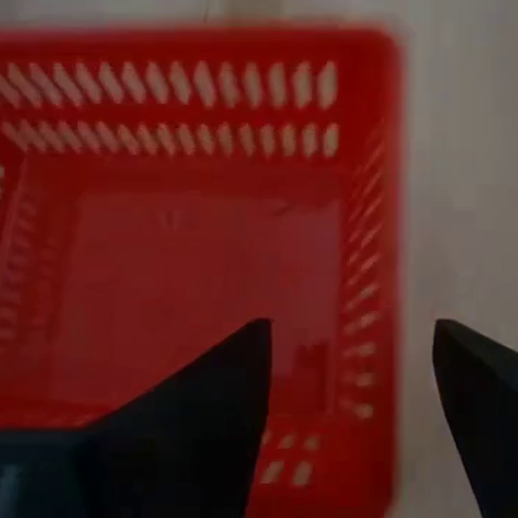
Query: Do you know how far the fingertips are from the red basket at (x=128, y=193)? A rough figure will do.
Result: Around 5 in.
